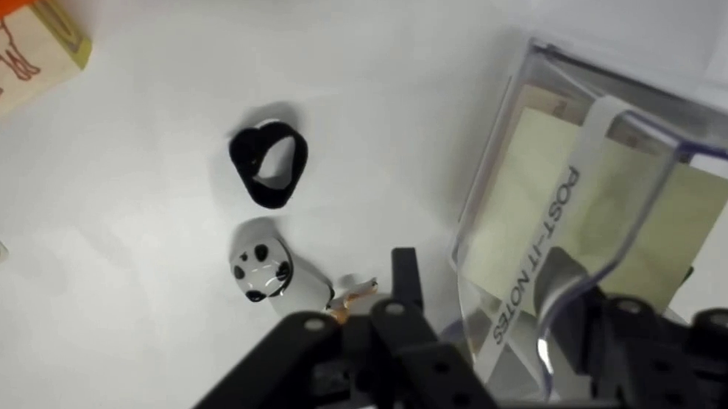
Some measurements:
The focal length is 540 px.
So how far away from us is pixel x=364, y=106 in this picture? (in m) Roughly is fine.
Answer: 0.22 m
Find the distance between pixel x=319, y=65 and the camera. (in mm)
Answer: 205 mm
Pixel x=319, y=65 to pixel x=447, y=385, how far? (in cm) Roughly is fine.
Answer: 14 cm
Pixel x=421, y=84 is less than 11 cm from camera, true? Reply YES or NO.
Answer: NO
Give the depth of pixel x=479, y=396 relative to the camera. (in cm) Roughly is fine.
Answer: 9 cm
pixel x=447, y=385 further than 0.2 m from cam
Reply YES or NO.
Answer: NO
